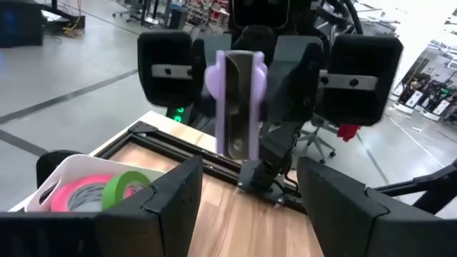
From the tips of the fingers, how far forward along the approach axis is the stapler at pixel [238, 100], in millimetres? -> about 9 mm
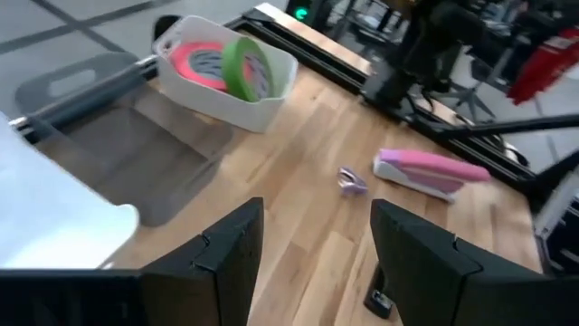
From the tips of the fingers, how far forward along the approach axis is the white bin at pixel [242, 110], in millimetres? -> about 349 mm
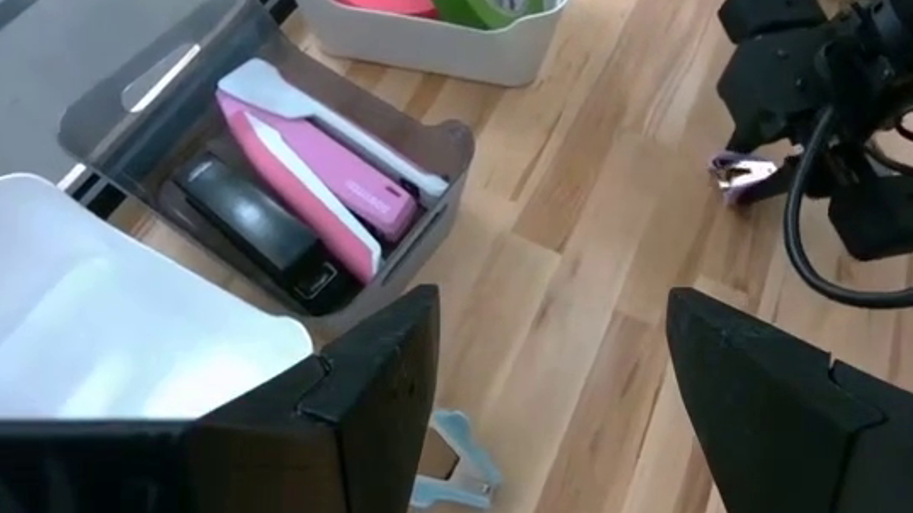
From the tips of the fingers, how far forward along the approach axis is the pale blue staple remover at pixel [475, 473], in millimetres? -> about 137 mm
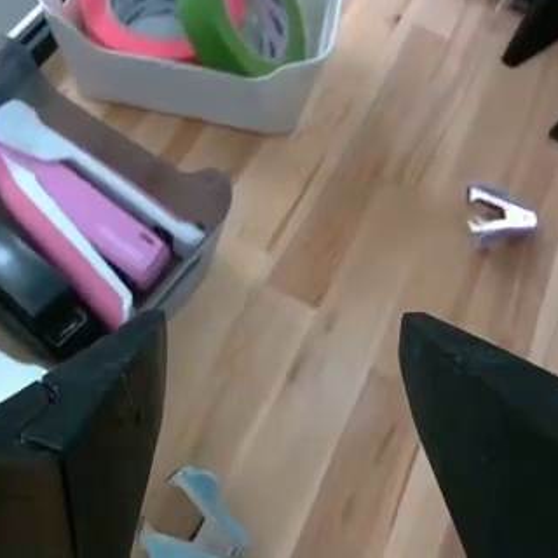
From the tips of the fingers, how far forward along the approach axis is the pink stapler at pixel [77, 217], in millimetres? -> about 237 mm
